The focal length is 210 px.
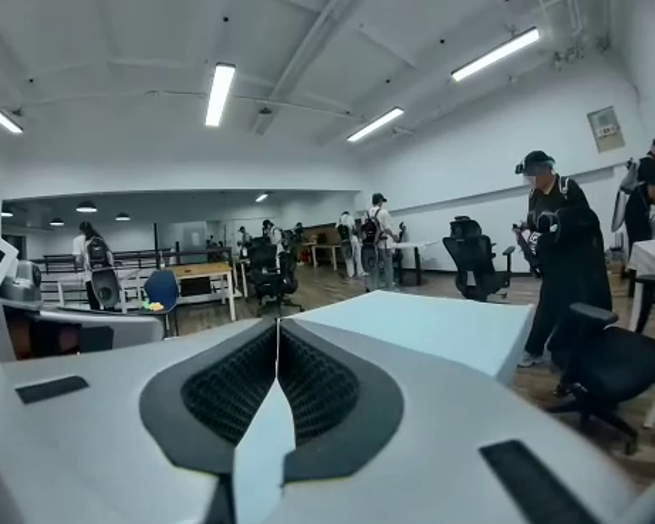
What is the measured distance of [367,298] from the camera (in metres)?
1.209

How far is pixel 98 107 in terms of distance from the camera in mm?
1679

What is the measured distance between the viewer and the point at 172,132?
267.9 cm

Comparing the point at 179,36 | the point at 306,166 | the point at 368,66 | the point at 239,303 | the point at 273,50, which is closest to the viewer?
the point at 179,36

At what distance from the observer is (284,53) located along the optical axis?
6.332 feet

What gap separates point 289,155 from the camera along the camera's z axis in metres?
4.079

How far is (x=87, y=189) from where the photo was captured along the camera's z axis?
2064mm

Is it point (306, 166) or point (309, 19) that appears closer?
point (309, 19)

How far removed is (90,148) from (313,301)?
469.0cm

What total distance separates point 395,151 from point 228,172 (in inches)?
140.59

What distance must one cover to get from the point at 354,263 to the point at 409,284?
4.864 ft

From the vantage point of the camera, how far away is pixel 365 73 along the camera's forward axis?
2.455 m

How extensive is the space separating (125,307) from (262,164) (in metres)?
3.385

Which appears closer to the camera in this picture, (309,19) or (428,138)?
(309,19)

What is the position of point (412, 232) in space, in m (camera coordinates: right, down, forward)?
(1.867, -0.601, 4.664)

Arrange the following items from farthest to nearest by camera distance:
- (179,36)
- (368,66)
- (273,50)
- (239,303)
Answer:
(239,303) → (368,66) → (273,50) → (179,36)

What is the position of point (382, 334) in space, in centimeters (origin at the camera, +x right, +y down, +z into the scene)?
(20.3, 26.3, 79.6)

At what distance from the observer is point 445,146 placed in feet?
11.592

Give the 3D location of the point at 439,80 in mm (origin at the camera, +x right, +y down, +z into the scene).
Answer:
(1828, -2547, 2422)

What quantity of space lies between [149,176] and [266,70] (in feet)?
8.600

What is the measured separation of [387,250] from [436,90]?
279.3cm

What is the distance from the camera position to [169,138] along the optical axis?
2.683 meters

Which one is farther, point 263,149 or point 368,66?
point 263,149
